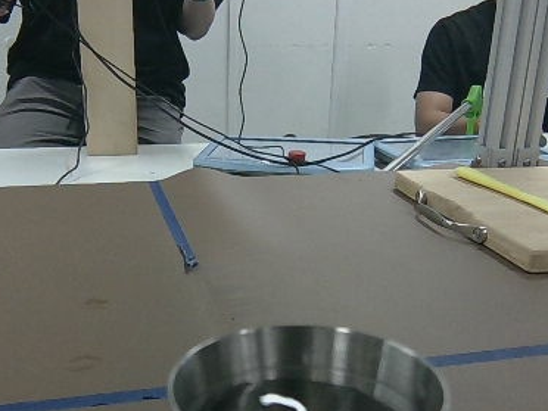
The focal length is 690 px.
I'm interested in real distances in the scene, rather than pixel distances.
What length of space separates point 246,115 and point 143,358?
7.790ft

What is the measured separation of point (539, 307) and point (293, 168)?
681mm

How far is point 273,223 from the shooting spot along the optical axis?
586mm

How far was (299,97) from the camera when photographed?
273.4 cm

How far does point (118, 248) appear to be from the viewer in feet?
1.69

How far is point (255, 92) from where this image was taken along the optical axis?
2678mm

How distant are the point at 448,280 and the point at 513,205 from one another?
0.15 m

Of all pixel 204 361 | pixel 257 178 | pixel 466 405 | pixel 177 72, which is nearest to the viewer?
pixel 204 361

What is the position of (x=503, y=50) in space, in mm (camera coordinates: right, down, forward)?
(239, -161, 739)

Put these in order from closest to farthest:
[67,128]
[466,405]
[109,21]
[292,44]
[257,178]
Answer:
[466,405], [257,178], [109,21], [67,128], [292,44]

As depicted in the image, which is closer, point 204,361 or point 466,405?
point 204,361

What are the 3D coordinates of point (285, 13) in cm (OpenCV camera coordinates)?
(4.0, -71.3, 262.5)

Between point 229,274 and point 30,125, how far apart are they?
1.09 metres

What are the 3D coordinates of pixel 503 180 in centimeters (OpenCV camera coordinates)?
(22.1, -2.4, 67.7)

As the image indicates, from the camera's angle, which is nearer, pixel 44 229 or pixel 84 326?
pixel 84 326

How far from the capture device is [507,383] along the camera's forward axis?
0.35m

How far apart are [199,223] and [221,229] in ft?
0.08

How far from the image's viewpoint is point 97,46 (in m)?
1.23

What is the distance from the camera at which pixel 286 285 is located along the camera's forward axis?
457mm

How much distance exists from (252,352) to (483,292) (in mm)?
355

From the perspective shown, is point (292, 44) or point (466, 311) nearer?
point (466, 311)

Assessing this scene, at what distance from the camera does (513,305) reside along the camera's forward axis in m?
0.44

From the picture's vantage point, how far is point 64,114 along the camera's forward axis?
4.953ft
